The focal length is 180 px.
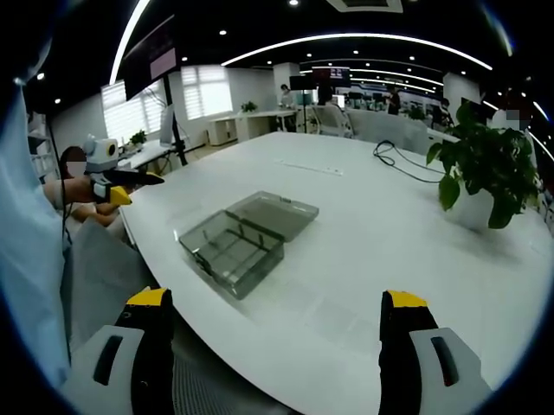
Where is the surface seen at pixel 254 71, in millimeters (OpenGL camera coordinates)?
(-803, 4779, -4858)

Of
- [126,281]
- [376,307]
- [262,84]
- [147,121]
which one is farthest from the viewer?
[262,84]

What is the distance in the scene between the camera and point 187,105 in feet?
12.881

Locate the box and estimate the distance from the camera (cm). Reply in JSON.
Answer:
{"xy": [238, 238], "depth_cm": 36.2}

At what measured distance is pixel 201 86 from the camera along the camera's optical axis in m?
3.989

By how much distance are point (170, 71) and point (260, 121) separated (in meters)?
3.536

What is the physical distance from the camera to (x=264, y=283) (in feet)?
0.888

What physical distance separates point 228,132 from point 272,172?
4618 mm

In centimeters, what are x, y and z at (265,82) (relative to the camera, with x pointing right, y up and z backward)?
(-44.1, 461.0, -535.4)

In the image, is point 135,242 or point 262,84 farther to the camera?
point 262,84

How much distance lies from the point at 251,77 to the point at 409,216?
650.0cm

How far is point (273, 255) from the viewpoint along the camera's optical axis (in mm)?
270

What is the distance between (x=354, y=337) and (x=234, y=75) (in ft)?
20.947

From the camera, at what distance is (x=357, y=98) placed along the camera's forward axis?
183.51 inches

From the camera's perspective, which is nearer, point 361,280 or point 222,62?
point 361,280

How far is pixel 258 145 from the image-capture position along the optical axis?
1016 mm

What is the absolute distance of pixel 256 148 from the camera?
3.161ft

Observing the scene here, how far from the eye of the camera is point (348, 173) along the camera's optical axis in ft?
1.921
